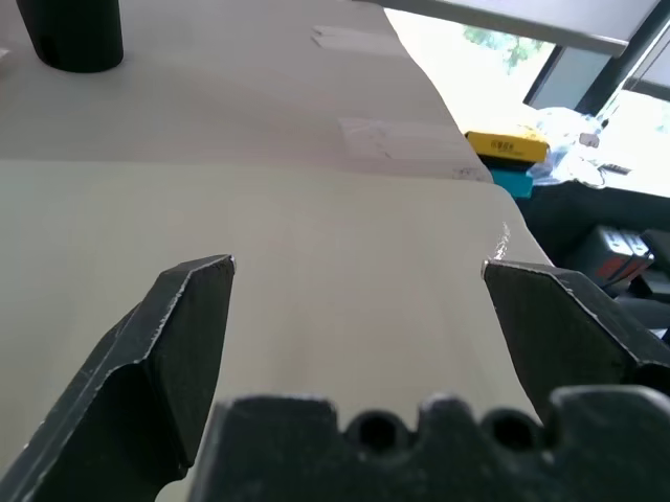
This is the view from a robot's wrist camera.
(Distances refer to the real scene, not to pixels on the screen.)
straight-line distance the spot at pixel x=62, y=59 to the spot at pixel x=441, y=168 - 294 millimeters
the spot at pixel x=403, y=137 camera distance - 344 millimeters
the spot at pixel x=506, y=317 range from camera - 91 millimeters
